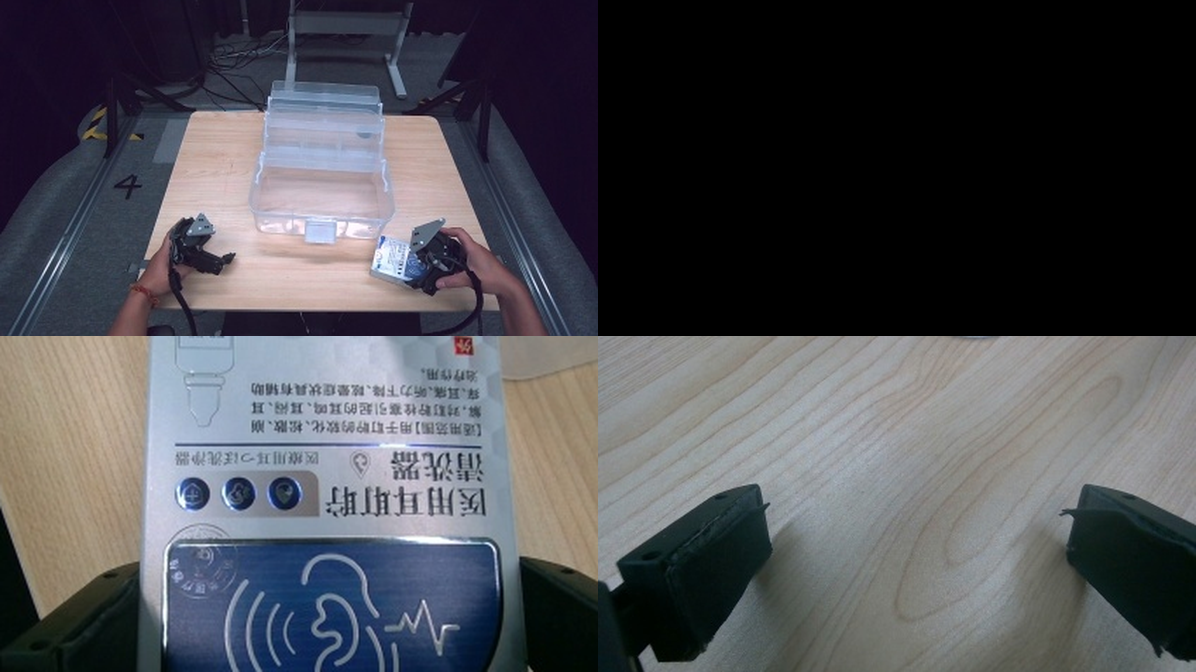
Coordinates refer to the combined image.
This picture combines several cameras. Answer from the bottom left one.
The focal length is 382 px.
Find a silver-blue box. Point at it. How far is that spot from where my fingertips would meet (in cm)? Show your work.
Where the fingertips would meet: pixel (330, 567), depth: about 11.2 cm
Silver-blue box: pixel (324, 547), depth: about 7.8 cm
Forward = object depth - fingertip depth = 7.8 - 11.2 = -3.4 cm
Right of the fingertips: about -0.4 cm
Down from the fingertips: about -0.6 cm
Distance = sqrt(forward^2 + right^2 + down^2) = sqrt((-3.4)^2 + (-0.4)^2 + (-0.6)^2) = 3.5 cm
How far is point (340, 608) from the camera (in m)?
0.076
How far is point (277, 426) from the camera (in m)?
0.080
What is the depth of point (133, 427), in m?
0.124
